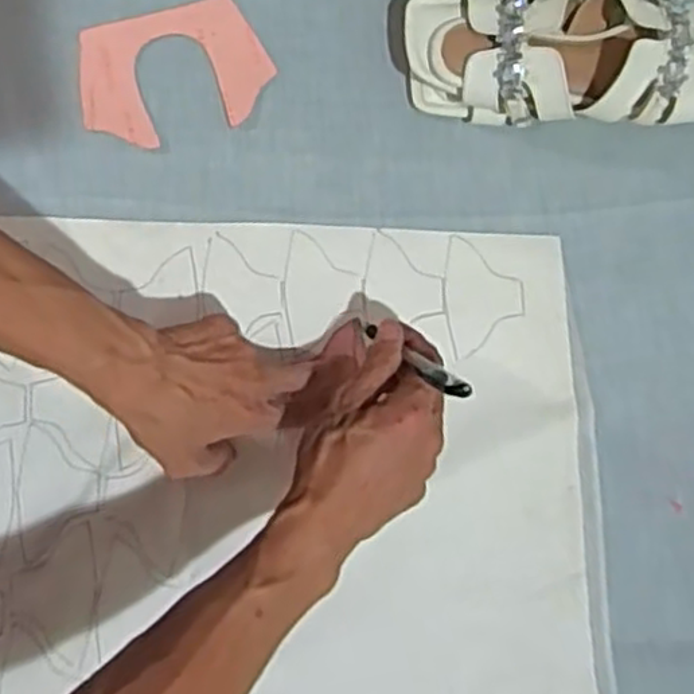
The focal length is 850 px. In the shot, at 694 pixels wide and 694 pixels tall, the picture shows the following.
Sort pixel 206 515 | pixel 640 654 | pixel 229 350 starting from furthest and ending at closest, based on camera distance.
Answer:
pixel 640 654
pixel 206 515
pixel 229 350

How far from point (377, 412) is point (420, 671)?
0.223m

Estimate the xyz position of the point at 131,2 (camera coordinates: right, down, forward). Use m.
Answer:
(-0.171, -0.271, 0.620)

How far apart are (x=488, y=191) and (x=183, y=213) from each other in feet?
0.778

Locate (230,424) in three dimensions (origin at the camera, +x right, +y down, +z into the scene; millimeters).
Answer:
(-77, 46, 561)

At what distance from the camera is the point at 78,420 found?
620mm

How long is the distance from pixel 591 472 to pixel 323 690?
0.798 ft

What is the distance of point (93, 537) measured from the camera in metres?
0.619

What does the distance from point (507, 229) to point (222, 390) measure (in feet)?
0.862

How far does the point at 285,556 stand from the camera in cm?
48.3

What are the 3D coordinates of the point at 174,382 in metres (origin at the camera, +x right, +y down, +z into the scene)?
(-0.106, 0.019, 0.520)

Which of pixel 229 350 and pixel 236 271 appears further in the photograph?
pixel 236 271

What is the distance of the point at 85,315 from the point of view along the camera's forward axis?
1.511 ft

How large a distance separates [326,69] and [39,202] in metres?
0.246

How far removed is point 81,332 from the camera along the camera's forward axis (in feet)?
1.502

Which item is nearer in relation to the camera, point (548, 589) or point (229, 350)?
point (229, 350)

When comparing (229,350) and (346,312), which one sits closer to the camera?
(229,350)

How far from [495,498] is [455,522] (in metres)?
0.034

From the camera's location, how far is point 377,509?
0.537 metres

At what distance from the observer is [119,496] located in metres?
0.620

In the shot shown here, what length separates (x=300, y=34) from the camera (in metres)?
0.644

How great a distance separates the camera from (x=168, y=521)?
0.624 m

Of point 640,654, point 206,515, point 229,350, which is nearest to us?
point 229,350
